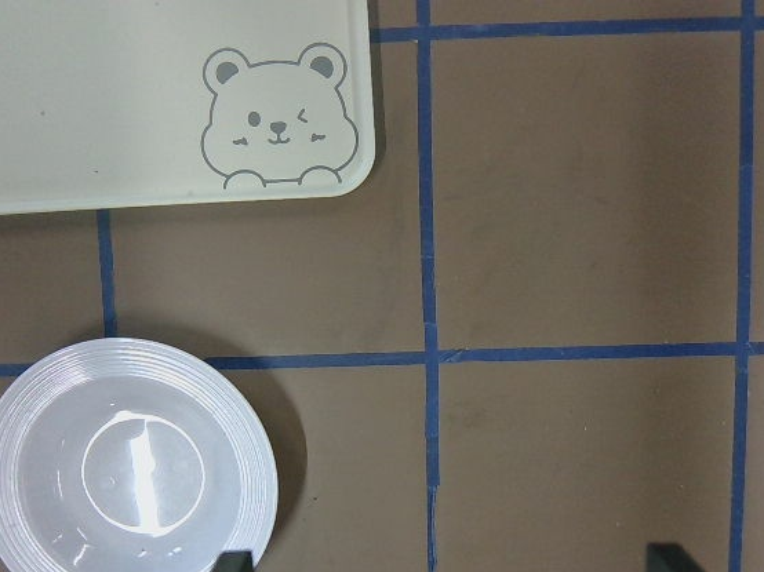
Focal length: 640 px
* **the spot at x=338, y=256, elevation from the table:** 0 millimeters
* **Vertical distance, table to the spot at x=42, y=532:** 26 millimeters
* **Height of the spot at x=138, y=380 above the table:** 28 millimeters
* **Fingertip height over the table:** 336 millimeters
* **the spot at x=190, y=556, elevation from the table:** 17 millimeters
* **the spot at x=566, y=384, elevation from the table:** 0 millimeters
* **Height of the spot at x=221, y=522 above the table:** 18 millimeters
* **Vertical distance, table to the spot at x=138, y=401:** 17 millimeters
